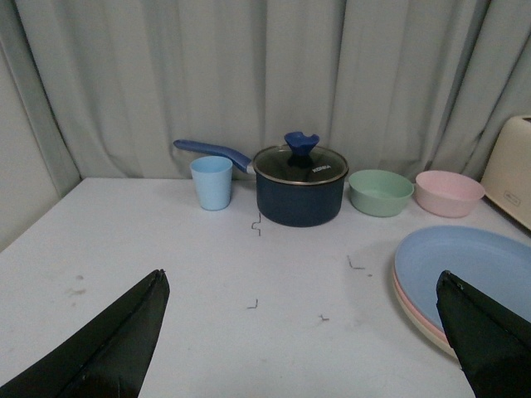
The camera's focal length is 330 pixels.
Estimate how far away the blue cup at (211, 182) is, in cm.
62.9
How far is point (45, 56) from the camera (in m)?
0.560
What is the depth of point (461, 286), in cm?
9.0
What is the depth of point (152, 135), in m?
0.646
